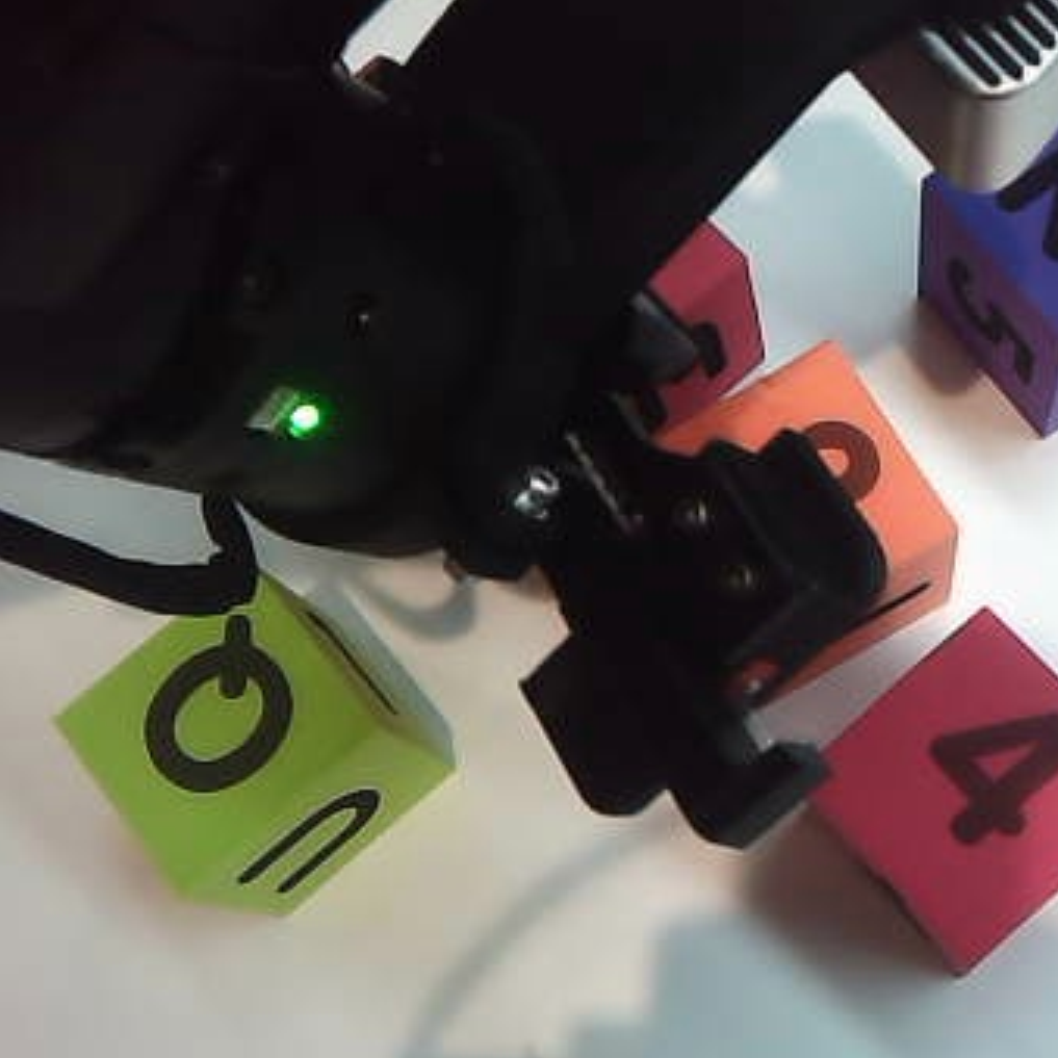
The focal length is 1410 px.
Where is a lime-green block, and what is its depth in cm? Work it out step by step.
Position in the image: (260, 753)
Endpoints: (166, 628), (352, 855)
Size in the image = √((352 − 166)² + (855 − 628)²) = 293 px
True size ≈ 6.5 cm
Depth = focal length × true size / size in the image = 1410 × 6.5 / 293 = 31.3 cm
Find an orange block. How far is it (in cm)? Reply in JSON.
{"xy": [822, 397], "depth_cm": 29.6}
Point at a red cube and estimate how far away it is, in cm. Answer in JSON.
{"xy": [981, 784], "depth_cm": 27.1}
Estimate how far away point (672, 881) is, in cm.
32.2
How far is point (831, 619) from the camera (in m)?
0.186
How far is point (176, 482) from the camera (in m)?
0.168
